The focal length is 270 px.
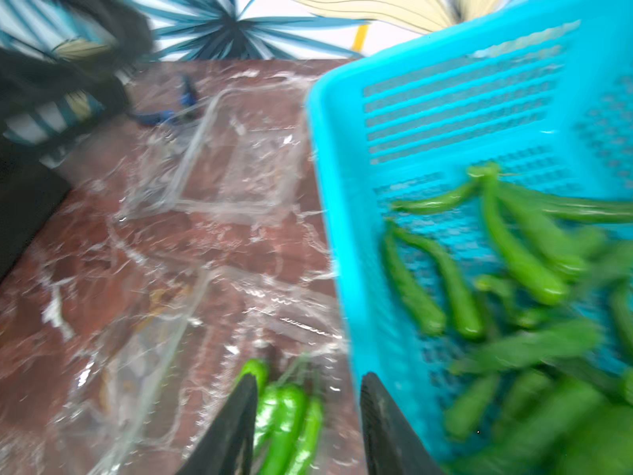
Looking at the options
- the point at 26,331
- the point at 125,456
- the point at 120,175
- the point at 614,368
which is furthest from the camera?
the point at 120,175

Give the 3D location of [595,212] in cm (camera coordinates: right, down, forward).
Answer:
(21.7, -1.8, 21.6)

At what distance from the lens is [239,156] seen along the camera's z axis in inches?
14.31

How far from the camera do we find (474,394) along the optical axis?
18.0cm

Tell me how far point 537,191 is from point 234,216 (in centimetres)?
30.1

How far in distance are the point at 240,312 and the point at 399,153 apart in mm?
223

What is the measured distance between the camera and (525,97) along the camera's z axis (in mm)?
252

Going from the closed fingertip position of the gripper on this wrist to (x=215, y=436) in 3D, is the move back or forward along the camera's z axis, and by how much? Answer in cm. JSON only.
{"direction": "back", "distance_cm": 3.0}

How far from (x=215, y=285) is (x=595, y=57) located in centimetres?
38.4

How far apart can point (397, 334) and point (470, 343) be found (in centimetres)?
5.3

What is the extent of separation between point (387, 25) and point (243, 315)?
41.1 centimetres

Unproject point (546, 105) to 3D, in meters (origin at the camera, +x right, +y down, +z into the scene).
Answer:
(0.217, -0.116, 0.259)

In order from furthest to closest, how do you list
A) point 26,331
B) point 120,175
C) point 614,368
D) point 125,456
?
point 120,175 → point 26,331 → point 125,456 → point 614,368

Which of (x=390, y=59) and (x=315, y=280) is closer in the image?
(x=390, y=59)

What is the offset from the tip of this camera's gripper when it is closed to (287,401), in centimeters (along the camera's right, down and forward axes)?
(-1.8, 5.9, 9.4)

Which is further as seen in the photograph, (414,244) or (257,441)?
(414,244)

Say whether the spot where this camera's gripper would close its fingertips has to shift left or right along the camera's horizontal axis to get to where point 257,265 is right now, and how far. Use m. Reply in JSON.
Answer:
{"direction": "left", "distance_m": 0.060}

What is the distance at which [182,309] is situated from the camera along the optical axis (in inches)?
10.87

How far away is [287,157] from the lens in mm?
343

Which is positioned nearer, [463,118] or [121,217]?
[463,118]

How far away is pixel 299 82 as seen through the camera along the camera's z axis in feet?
1.35

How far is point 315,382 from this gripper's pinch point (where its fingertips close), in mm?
140

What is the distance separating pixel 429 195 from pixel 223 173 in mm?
257

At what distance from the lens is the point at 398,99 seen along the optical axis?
0.24m

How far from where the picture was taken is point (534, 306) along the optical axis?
0.20 meters

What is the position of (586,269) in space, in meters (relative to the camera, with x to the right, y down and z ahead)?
(0.186, 0.021, 0.191)

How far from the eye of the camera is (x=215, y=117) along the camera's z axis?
16.43 inches
